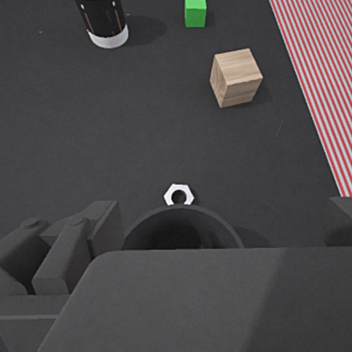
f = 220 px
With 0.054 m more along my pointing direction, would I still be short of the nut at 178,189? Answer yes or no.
yes
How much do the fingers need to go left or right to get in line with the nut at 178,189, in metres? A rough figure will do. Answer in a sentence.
Measured sideways from the fingers, the position of the nut at 178,189 is 0.03 m left.
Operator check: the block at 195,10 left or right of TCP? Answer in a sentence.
To bring the tool in line with the block at 195,10, nudge it left.
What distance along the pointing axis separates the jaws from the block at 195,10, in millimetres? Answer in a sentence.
Looking down the gripper's axis, the fingertips are behind the block at 195,10 by 261 mm.
